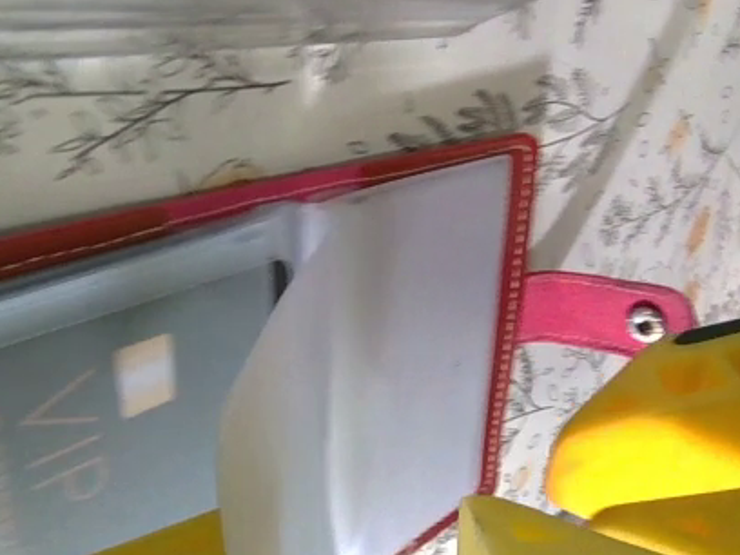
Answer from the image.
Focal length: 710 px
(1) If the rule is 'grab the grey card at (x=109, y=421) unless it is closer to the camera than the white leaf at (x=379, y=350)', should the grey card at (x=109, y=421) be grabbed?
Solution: no
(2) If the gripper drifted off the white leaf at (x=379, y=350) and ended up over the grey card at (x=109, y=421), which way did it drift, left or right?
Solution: left
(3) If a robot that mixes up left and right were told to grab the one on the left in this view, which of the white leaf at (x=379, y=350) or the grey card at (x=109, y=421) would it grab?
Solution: the white leaf
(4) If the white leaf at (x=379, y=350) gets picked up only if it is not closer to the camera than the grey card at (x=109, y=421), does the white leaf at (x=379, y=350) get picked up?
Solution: yes
